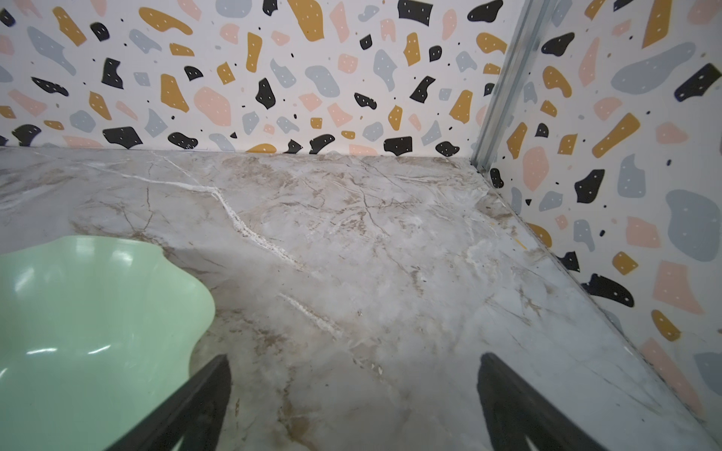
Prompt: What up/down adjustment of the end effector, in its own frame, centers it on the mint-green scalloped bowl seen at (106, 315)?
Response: down: 4.5 cm

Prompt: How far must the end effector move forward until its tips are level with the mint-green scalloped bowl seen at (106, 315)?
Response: about 6.9 cm

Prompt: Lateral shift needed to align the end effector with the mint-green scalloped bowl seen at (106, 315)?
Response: left: 17.0 cm

